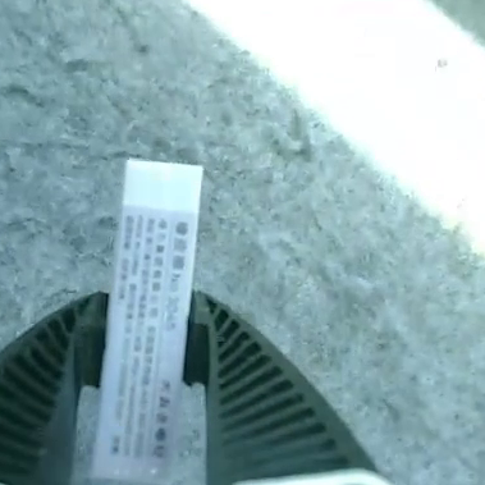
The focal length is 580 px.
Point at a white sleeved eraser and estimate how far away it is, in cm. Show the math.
Location: (159, 265)
Edge pixels: (107, 317), (187, 325)
Span in the image = √((187 − 107)² + (325 − 317)²) = 80 px
Real span ≈ 1.7 cm
Depth = focal length × real span / span in the image = 580 × 1.7 / 80 = 12.3 cm
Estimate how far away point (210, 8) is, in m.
0.203
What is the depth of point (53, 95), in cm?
19.4
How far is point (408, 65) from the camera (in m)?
0.206
